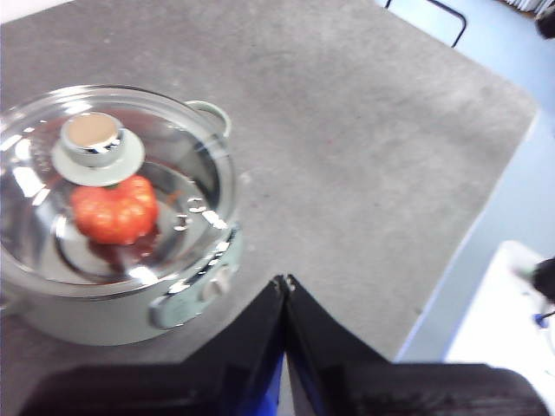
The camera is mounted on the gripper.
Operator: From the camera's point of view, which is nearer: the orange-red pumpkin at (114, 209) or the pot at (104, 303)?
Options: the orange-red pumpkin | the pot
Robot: the pot
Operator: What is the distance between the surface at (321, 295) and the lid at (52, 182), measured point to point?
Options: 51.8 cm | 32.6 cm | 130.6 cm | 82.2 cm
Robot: 32.6 cm
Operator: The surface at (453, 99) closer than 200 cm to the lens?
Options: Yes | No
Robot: Yes
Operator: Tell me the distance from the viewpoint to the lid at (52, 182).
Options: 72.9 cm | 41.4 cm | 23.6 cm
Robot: 41.4 cm
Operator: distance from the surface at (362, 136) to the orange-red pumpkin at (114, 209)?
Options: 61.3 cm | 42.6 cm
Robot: 42.6 cm
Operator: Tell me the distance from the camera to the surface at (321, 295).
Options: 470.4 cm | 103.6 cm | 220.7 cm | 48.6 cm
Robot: 48.6 cm
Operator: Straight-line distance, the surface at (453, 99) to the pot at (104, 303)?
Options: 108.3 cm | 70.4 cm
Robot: 70.4 cm
